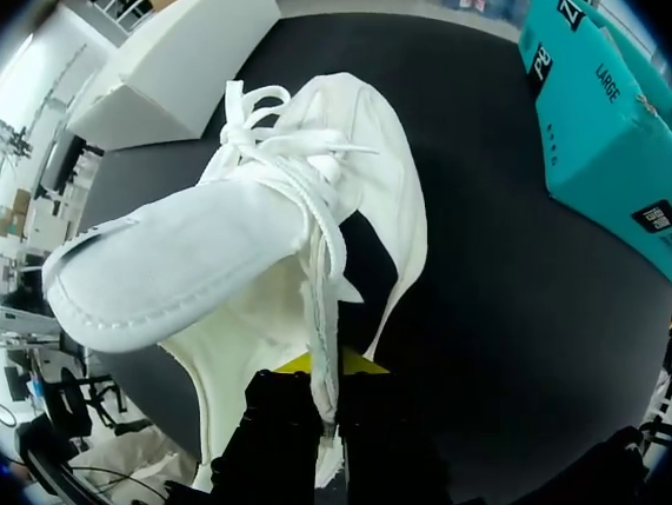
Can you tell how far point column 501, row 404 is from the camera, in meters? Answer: 0.15
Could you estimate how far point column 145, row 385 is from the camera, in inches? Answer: 9
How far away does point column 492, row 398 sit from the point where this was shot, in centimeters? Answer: 15
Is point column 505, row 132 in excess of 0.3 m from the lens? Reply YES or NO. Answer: NO
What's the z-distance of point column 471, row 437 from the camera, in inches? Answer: 6
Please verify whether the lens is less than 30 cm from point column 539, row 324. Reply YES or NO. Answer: YES
